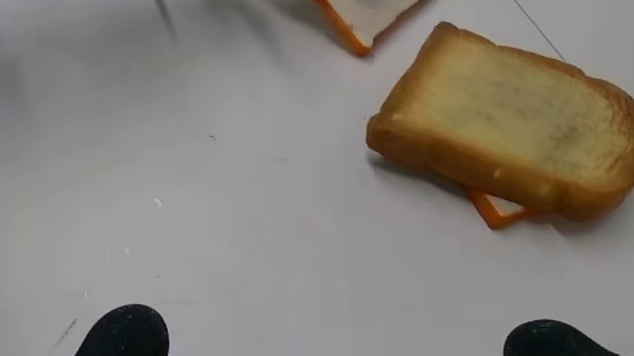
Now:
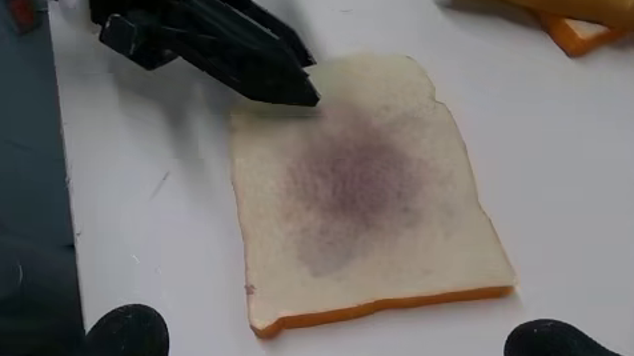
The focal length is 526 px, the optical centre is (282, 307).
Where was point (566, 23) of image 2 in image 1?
[487, 198]
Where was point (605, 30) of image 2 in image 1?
[521, 209]
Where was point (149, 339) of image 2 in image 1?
on the gripper
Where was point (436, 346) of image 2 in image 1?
out of view
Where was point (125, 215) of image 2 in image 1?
out of view
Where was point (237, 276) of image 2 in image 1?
out of view
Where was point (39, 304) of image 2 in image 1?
out of view
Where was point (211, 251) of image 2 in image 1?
out of view
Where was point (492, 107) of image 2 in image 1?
[412, 275]
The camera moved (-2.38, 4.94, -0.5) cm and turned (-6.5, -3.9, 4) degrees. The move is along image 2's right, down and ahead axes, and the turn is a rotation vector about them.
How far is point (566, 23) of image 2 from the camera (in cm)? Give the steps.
Match in image 1: (487, 198)
Lens distortion: small
With the camera's turn undone = (487, 198) rotated by (6.5, 3.9, -4) degrees = (526, 113)
Shift in y = 113 - 23 = 90 px
Pixels from centre = 113 - 307 = -194 px
Depth = (focal length * move down - pixels from centre * move ahead) / shift = (526 * 4.94 - (-194) * (-0.5)) / 90 = (2598.44 - 97) / 90 = 2501.44 / 90 = 27.8 cm
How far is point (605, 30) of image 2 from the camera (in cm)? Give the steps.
Match in image 1: (521, 209)
Lens distortion: small
With the camera's turn undone = (521, 209) rotated by (6.5, 3.9, -4) degrees = (564, 122)
Shift in y = 122 - 30 = 92 px
Pixels from centre = 122 - 307 = -185 px
Depth = (focal length * move down - pixels from centre * move ahead) / shift = (526 * 4.94 - (-185) * (-0.5)) / 92 = (2598.44 - 92.5) / 92 = 2505.94 / 92 = 27.2 cm
